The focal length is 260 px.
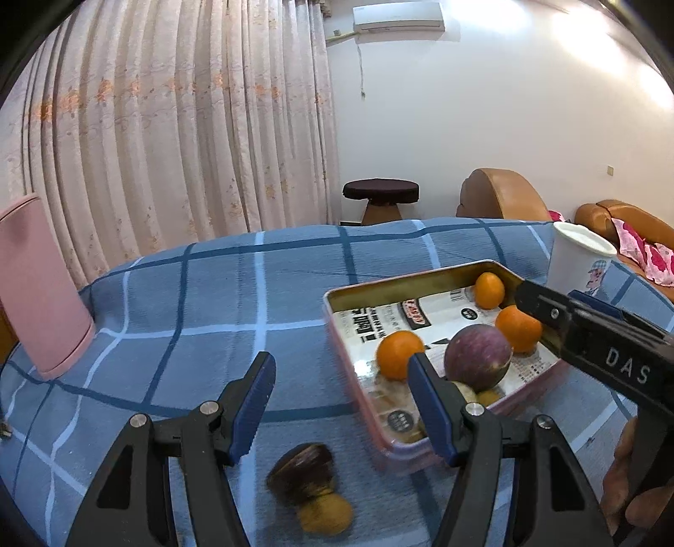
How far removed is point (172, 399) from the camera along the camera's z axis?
17.2 centimetres

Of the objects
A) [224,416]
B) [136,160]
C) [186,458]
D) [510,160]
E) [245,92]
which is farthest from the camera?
[510,160]

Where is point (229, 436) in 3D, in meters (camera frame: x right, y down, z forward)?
(-0.032, 0.043, 0.062)

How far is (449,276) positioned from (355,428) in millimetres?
179

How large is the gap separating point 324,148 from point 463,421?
7.725ft

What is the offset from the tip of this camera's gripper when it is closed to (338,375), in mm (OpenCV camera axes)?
(0, 34, 70)

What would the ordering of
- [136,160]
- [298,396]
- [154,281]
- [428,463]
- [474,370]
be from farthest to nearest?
[136,160] > [154,281] > [298,396] > [474,370] > [428,463]

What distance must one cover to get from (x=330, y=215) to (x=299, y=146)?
2.561ft

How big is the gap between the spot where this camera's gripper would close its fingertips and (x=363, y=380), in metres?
0.073

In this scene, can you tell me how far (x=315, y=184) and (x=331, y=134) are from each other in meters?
0.562

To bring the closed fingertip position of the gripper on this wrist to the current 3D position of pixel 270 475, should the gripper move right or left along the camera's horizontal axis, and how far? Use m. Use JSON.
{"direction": "left", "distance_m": 0.035}

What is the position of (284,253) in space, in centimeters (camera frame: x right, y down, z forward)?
(-6.5, -4.4, 30.0)

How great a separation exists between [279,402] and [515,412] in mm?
171

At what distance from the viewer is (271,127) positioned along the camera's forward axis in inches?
54.14

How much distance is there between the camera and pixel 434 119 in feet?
6.027

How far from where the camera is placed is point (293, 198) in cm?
185.8

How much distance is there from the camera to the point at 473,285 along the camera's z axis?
27.4 cm

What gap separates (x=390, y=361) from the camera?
17.7 centimetres

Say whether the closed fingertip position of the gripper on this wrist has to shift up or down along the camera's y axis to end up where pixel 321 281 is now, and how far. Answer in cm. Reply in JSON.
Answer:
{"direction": "up", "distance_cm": 4.4}

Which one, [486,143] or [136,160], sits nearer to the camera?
[136,160]

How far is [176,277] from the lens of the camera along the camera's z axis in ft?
0.927

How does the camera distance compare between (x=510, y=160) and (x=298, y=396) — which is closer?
(x=298, y=396)

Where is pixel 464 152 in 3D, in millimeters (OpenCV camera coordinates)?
(1123, -1247, 1906)

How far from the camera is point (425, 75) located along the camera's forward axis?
5.294ft

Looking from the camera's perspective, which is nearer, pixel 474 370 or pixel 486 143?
pixel 474 370

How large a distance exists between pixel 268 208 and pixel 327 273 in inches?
56.62

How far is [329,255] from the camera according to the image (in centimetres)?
30.0
